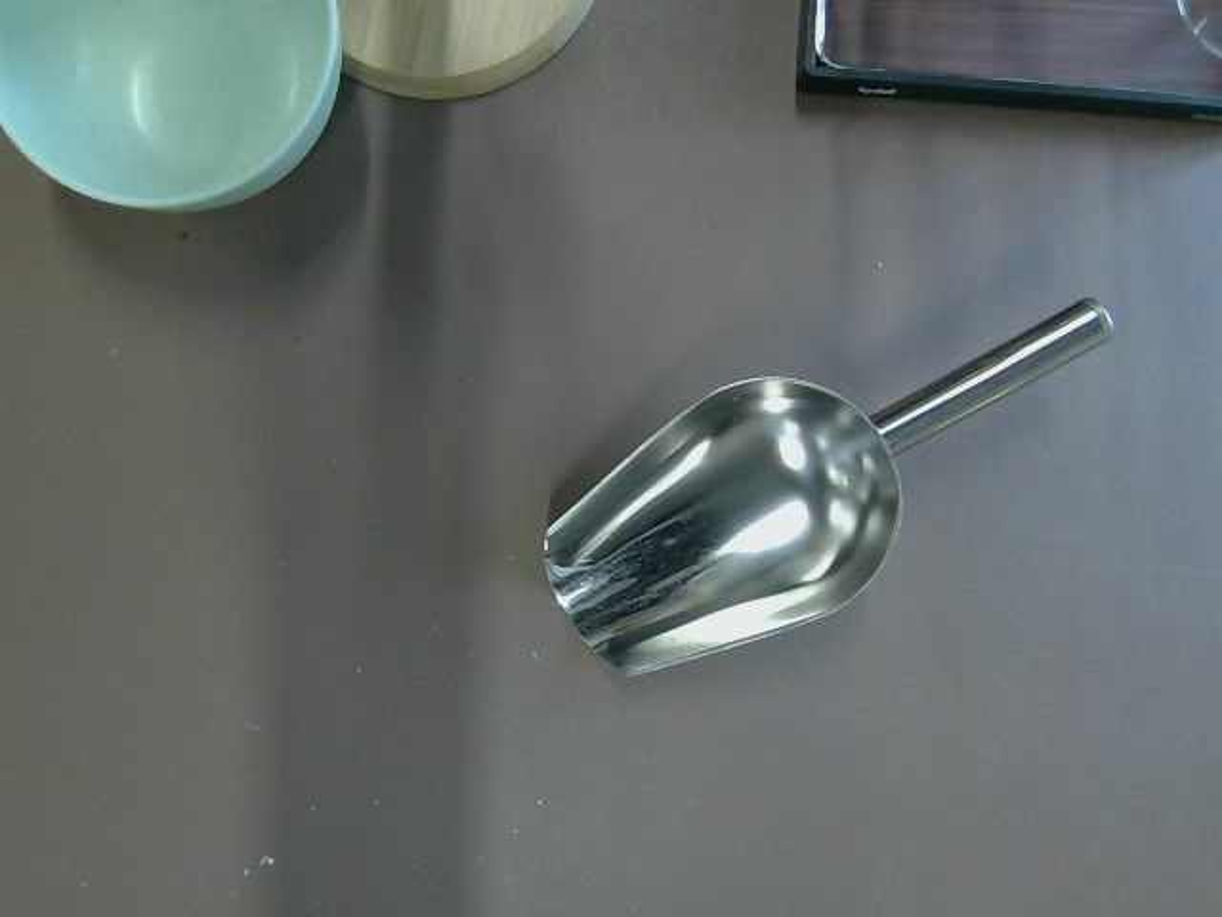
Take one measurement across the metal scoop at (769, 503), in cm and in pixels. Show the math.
Physical size ≈ 21.9 cm
Edge pixels: (580, 630), (1044, 321)
Size in pixels = √((1044 − 580)² + (630 − 321)²) = 557 px
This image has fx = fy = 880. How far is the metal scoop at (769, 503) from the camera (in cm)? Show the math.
Depth = focal length × physical size / size in pixels = 880 × 21.9 / 557 = 34.6 cm
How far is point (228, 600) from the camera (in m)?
0.38
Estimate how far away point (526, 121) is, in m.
0.38
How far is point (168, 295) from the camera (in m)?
0.38
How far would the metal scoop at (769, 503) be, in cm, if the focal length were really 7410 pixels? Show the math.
Depth = focal length × physical size / size in pixels = 7410 × 21.9 / 557 = 291.3 cm
